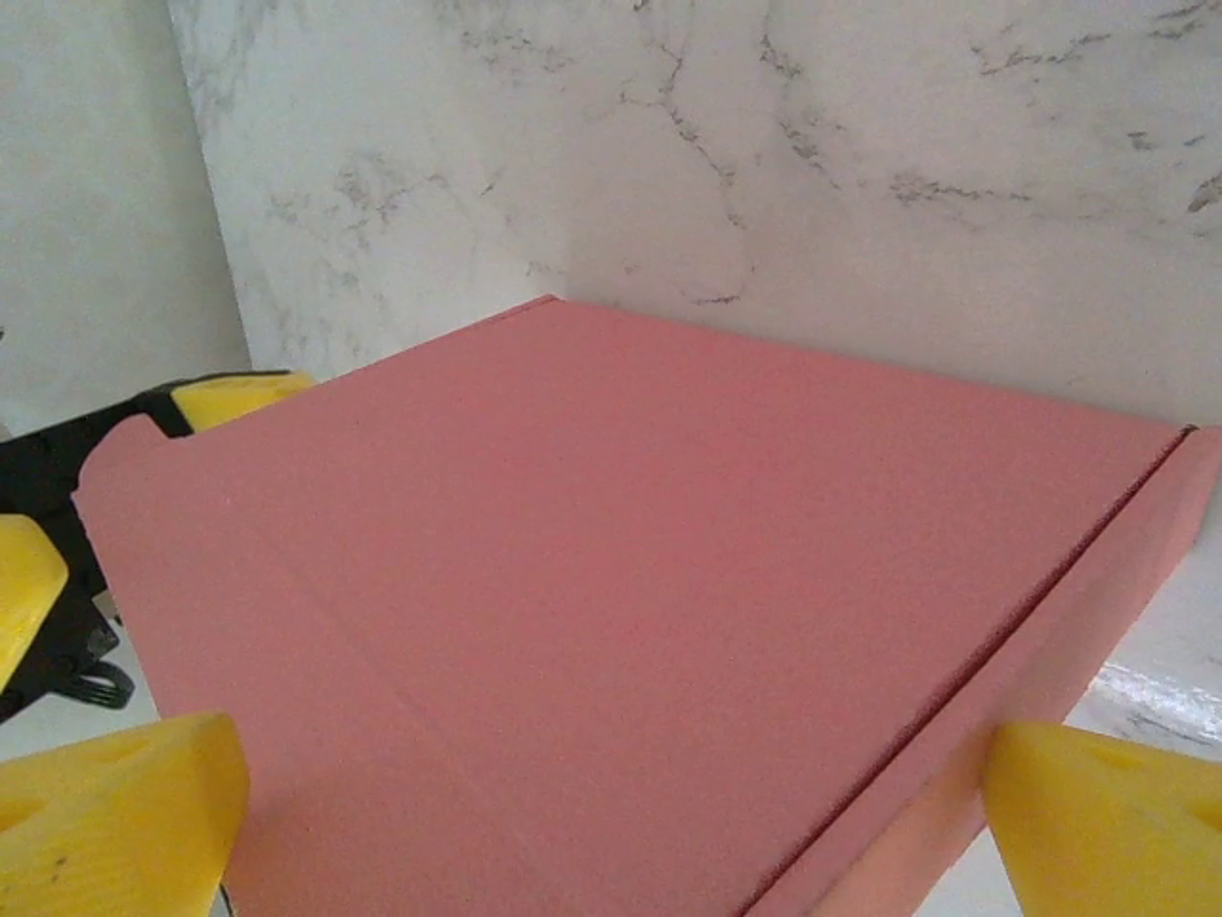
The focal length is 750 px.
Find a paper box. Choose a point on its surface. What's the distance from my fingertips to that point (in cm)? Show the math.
Where the fingertips would meet: at (615, 755), depth ≈ 9.3 cm
Paper box: at (579, 610), depth ≈ 11.9 cm
Ahead = object depth - fingertip depth = 11.9 - 9.3 = 2.6 cm
Right of the fingertips ≈ -0.6 cm
Down from the fingertips ≈ -1.3 cm
Straight-line distance = √(ahead² + right² + down²) = √(2.6² + (-0.6)² + (-1.3)²) = 3.0 cm
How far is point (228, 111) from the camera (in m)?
0.54
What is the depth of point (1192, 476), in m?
0.13
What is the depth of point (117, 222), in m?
0.65
